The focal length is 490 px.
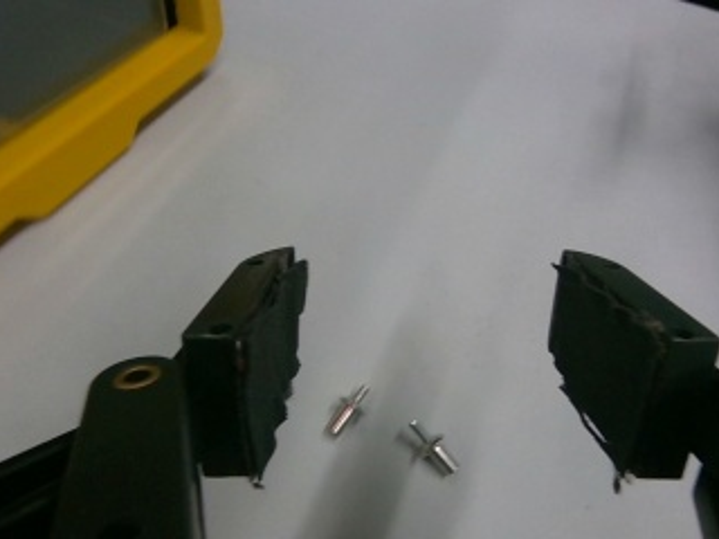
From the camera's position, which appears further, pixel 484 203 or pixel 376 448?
pixel 484 203

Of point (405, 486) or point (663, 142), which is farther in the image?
point (663, 142)

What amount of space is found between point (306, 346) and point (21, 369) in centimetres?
8.5

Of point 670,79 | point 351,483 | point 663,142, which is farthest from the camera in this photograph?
point 670,79

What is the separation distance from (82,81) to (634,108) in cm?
28.9

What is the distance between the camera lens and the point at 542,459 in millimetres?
150

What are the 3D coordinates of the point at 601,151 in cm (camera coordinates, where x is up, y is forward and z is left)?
(6.3, 25.4, -12.9)

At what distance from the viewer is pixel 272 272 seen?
91 mm

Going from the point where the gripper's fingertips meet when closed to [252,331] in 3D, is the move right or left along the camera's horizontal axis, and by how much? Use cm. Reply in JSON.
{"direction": "left", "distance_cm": 3.1}

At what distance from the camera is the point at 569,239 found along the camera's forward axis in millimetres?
211

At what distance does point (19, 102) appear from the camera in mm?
175

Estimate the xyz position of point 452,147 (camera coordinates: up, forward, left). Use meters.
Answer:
(0.061, 0.242, -0.047)

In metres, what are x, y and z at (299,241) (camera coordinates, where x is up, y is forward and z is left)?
(0.011, 0.194, 0.023)

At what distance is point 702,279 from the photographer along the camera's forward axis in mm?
205

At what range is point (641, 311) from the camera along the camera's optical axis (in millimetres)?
74

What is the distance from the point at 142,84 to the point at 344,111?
0.308 ft

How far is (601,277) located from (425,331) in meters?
0.09

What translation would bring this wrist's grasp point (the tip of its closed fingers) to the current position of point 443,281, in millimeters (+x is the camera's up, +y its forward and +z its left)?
(3, 76, -18)

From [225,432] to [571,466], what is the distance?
0.12m

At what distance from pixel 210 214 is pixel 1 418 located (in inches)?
3.73

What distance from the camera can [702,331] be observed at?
0.07m

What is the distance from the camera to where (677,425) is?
0.233 ft

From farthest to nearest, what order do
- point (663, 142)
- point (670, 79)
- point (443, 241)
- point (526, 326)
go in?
point (670, 79) → point (663, 142) → point (443, 241) → point (526, 326)

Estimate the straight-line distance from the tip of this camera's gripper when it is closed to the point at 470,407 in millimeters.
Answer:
63

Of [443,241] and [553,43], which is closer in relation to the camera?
[443,241]

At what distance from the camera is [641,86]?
0.30 m

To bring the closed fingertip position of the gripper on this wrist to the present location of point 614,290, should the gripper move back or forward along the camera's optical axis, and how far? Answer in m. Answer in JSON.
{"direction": "back", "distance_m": 0.032}
